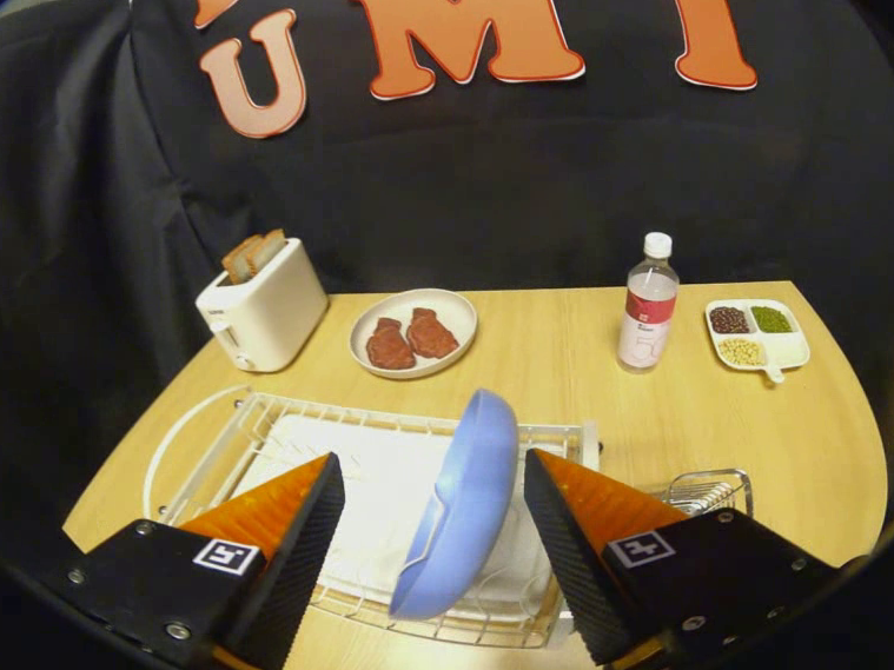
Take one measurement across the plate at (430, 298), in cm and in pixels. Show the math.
True size ≈ 19.1 cm
Edge pixels: (350, 350), (477, 318)
Size in the image = √((477 - 350)² + (350 - 318)²) = 131 px
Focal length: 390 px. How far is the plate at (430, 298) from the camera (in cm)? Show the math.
Depth = focal length × true size / size in the image = 390 × 19.1 / 131 = 56.9 cm
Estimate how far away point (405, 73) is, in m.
0.523
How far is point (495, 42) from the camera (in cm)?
44.9
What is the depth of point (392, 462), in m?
0.374
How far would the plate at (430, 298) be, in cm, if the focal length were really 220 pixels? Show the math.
Depth = focal length × true size / size in the image = 220 × 19.1 / 131 = 32.1 cm
